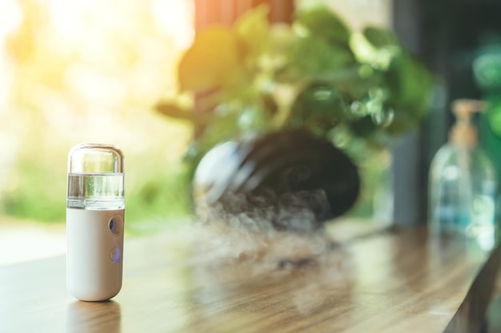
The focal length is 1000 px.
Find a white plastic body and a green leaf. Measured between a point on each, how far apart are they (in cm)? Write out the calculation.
White plastic body: pixel (94, 253), depth ≈ 70.5 cm
Green leaf: pixel (314, 58), depth ≈ 109.1 cm
Offset across the image ≈ 25.5 cm
Depth offset = 109.1 - 70.5 = 38.6 cm
Total distance = √(offset across the image² + depth offset²) = √(25.5² + 38.6²) = 46.3 cm
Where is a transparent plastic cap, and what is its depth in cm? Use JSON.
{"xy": [95, 177], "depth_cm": 71.1}
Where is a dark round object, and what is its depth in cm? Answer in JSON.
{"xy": [278, 181], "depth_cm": 100.1}
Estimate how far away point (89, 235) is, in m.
0.704
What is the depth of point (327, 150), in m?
1.035
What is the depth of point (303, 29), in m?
1.126
